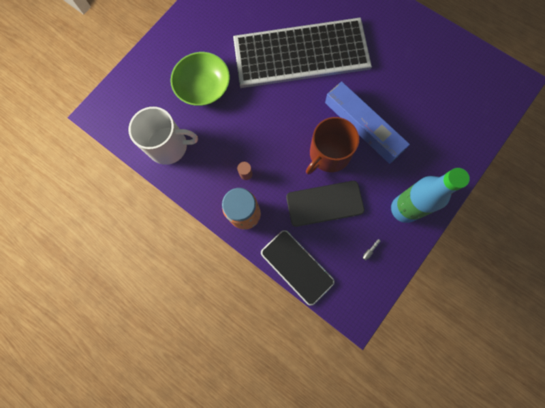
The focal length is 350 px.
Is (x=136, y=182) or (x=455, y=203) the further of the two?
(x=136, y=182)

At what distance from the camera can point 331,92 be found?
2.480 feet

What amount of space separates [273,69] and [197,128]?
220 millimetres

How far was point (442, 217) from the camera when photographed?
0.732m

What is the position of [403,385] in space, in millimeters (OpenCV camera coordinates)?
(511, 710, 1373)

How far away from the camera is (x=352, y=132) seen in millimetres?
716

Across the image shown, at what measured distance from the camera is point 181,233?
1529mm

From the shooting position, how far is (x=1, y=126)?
1665 mm

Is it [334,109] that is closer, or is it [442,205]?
[442,205]

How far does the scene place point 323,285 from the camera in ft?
2.309

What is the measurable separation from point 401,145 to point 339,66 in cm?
23.2

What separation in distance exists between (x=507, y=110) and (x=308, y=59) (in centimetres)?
45.4

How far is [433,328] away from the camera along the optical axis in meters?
1.413

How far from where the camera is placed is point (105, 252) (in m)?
1.523

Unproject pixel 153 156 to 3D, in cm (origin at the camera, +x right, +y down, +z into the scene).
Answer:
(-24.6, -9.8, 73.0)

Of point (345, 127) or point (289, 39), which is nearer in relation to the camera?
point (345, 127)

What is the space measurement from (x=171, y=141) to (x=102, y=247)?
103.6 cm
